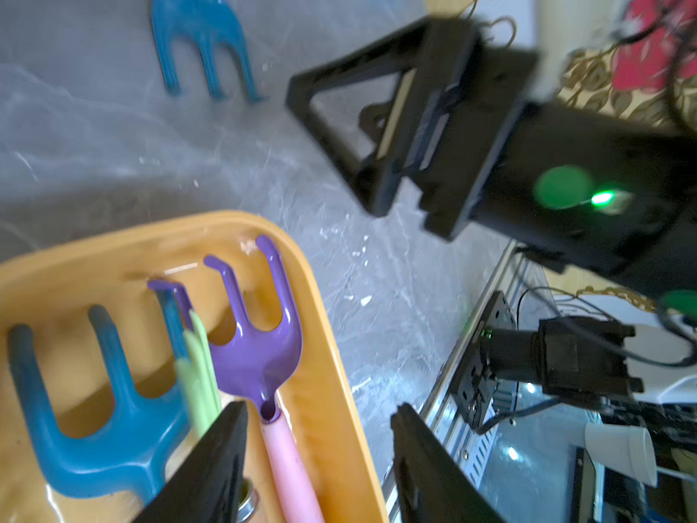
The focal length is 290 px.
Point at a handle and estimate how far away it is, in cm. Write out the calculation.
Location: (299, 502)
Edges: (273, 476), (304, 465)
Span in pixels = √((304 - 273)² + (476 - 465)²) = 33 px
Physical span ≈ 2.1 cm
Depth = focal length · physical span / span in pixels = 290 · 2.1 / 33 = 18.5 cm
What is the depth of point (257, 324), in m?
0.199
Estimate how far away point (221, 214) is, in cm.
15.1
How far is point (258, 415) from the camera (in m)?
0.209
